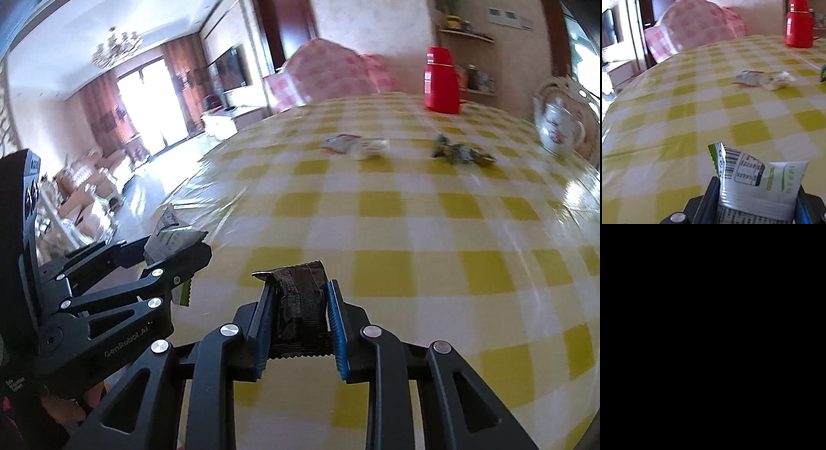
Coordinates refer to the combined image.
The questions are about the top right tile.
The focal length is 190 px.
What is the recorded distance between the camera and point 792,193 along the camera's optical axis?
8.3 centimetres

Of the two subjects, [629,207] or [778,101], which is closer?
[629,207]

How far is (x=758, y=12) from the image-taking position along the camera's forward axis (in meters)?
1.35

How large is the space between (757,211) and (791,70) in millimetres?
506

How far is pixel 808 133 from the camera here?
0.26 meters

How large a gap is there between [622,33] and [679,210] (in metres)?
3.33

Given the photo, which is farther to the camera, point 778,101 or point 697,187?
point 778,101

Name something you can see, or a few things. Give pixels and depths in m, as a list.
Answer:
- yellow checked table [787, 123]: 0.293 m
- red thermos [798, 24]: 0.710 m
- pink-covered chair [692, 25]: 1.264 m

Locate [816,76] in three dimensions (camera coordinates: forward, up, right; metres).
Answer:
(0.455, 0.104, 0.274)

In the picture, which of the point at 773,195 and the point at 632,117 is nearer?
the point at 773,195

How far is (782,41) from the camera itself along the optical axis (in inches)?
35.56

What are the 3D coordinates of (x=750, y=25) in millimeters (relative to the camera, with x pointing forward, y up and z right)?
(1457, 740, 272)

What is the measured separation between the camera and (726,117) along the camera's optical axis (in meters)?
0.34

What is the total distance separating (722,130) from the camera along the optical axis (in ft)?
1.00

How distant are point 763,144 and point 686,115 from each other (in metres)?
0.17

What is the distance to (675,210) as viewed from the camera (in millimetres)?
192

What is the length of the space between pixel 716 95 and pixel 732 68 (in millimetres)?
187

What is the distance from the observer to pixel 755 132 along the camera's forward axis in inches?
11.25
